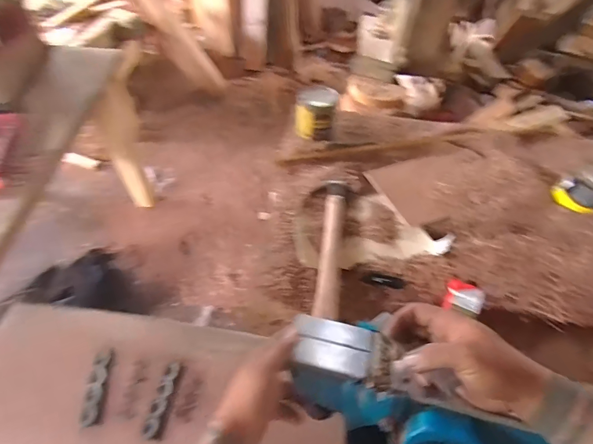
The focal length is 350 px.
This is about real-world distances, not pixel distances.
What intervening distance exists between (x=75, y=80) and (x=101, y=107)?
17.6 centimetres

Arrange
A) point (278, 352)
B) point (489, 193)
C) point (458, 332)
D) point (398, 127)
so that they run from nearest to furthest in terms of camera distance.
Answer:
point (458, 332)
point (278, 352)
point (489, 193)
point (398, 127)

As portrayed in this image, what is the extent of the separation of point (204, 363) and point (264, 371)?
7.98 inches

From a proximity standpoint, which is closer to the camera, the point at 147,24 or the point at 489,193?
the point at 489,193

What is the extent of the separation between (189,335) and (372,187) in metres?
0.567

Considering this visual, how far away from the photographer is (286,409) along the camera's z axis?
1.556 ft

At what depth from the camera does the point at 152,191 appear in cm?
193.9

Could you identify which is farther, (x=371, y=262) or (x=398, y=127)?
(x=398, y=127)

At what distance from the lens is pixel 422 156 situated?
1.016 m

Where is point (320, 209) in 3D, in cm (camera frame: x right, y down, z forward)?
(6.0, -3.1, 87.6)

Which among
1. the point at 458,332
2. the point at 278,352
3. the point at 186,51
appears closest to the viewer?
the point at 458,332

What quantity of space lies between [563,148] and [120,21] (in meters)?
2.338

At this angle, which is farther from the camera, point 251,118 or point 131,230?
point 251,118

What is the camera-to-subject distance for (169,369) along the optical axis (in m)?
0.567

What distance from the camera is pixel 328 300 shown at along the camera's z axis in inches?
28.71

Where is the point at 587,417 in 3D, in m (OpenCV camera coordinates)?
(0.268, 0.180, 0.323)

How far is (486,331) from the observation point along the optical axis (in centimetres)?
37.8

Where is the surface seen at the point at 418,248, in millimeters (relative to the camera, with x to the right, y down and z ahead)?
(281, 60, 805)

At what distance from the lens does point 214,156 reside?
7.266 ft

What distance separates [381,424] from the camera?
0.402m

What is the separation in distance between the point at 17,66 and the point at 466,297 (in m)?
1.444

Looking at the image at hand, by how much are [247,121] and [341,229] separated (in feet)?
5.607

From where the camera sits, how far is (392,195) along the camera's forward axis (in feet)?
3.026
